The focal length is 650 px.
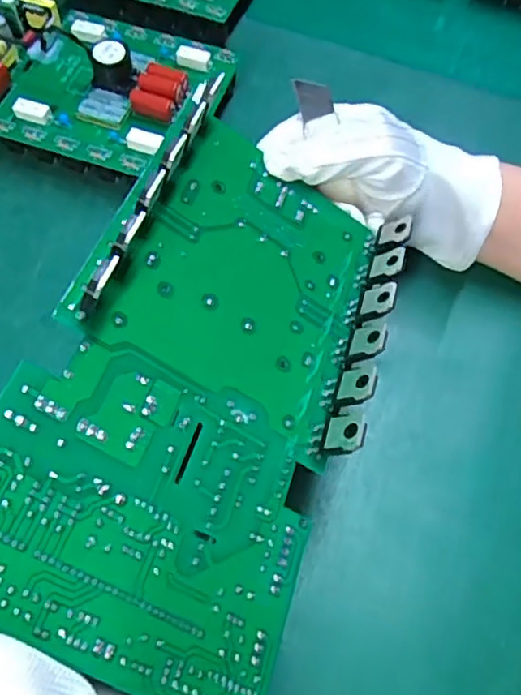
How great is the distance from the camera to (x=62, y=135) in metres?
0.40

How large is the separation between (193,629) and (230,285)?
13.2 cm

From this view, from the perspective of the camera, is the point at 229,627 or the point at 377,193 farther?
the point at 377,193

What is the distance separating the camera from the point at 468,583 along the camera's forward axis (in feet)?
1.08

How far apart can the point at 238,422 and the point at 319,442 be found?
37mm

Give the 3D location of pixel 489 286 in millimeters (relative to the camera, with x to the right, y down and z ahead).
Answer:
(140, -38, 393)

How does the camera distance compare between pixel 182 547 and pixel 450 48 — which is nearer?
pixel 182 547

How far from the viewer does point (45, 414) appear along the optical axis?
22.2cm

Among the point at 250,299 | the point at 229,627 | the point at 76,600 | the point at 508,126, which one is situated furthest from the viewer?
the point at 508,126

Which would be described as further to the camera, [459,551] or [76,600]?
[459,551]

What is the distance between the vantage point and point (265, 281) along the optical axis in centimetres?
29.2

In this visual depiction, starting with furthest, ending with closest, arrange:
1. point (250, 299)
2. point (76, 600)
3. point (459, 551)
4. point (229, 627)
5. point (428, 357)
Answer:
point (428, 357), point (459, 551), point (250, 299), point (229, 627), point (76, 600)

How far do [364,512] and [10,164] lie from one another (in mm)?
312

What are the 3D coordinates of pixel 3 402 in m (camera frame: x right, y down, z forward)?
(-0.085, 0.017, 0.217)

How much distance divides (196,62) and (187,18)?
0.06 metres

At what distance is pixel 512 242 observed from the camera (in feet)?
1.18

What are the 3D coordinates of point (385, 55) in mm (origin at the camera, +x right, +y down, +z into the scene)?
(98, -228, 484)

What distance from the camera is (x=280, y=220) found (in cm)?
30.8

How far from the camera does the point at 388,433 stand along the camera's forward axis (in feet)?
1.20

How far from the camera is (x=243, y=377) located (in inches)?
10.59

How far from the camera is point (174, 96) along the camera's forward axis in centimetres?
40.2

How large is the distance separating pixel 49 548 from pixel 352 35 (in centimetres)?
44.3
